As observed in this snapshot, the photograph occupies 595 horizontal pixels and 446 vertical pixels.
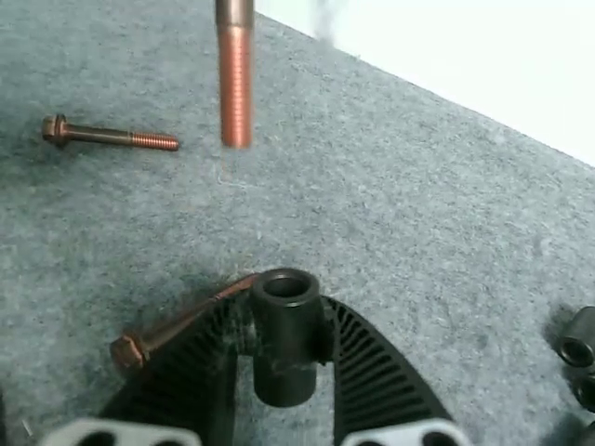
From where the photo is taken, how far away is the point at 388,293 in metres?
0.23

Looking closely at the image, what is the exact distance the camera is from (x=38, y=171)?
0.763 ft

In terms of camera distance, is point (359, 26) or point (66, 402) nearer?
point (66, 402)

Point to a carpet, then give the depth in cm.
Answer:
(108, 136), 25.4 cm

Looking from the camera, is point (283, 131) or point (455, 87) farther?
point (455, 87)

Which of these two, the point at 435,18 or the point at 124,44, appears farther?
the point at 435,18

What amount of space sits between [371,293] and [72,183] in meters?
0.17

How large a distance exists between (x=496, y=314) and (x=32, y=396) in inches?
8.73

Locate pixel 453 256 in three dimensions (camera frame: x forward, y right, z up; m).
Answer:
(0.257, 0.089, -0.021)

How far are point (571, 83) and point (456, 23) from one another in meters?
0.11

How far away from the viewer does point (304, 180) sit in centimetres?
27.6

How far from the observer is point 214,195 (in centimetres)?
24.9

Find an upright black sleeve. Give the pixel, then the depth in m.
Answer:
(283,327), 0.102 m

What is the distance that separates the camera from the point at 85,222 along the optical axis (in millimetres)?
216

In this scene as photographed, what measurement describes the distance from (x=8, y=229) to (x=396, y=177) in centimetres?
23.3

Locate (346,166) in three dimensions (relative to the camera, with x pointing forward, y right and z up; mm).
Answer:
(297, 27, 40)

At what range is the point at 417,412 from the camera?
0.267ft

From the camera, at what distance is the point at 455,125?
370 millimetres

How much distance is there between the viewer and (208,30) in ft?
1.30
